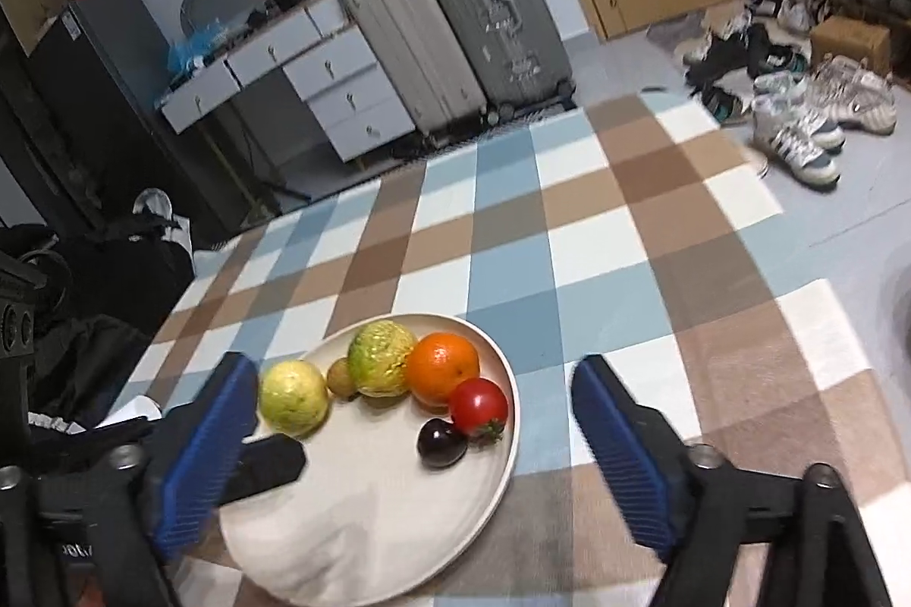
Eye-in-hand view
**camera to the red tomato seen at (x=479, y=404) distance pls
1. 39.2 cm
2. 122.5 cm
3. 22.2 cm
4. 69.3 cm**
3

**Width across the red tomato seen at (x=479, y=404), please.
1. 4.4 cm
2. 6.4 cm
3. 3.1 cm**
3

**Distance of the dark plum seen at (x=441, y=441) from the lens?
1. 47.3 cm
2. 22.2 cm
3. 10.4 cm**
2

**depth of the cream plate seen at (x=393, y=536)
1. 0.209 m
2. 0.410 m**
1

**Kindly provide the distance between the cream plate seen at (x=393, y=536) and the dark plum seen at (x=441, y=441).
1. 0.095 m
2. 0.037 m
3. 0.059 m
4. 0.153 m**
3

